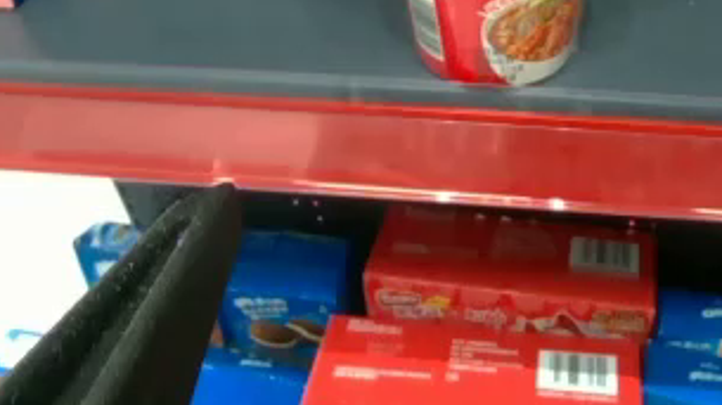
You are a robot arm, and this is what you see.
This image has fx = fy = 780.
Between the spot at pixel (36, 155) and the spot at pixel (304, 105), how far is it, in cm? 13.2
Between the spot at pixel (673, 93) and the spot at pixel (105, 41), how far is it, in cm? 25.7
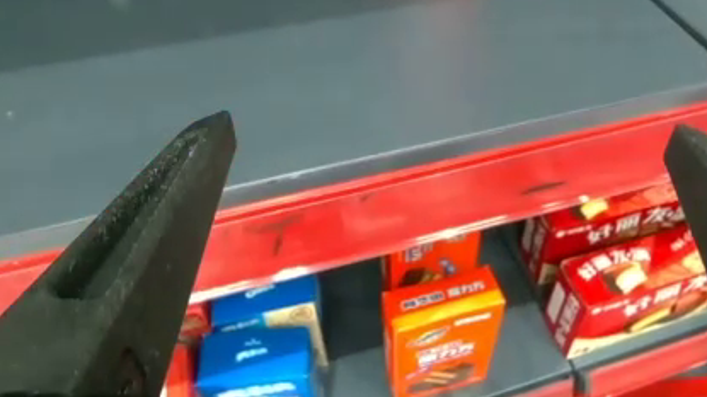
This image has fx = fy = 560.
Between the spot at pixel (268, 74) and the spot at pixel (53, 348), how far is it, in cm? 25.3
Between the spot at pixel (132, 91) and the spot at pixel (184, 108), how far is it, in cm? 3.5
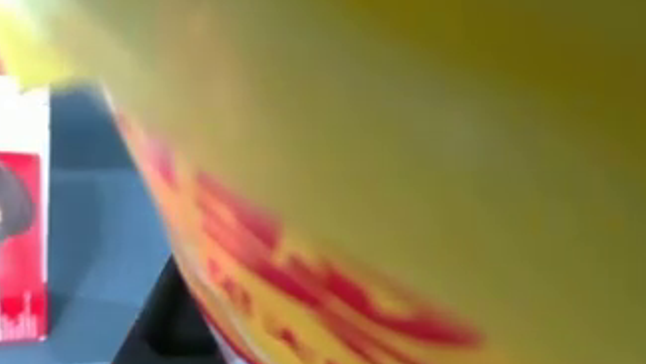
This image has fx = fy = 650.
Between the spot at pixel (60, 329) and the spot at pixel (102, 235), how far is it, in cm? 5.9
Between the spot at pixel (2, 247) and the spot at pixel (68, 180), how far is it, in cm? 13.2
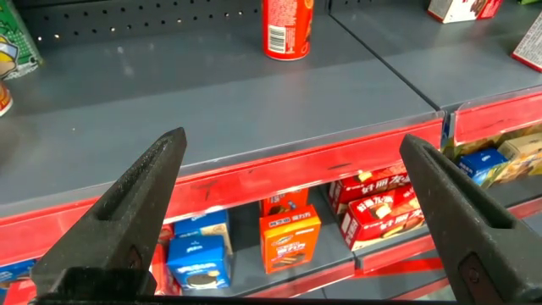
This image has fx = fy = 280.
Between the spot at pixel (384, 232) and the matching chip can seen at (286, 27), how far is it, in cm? 47.6
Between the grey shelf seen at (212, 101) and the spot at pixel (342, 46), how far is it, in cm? 21.8
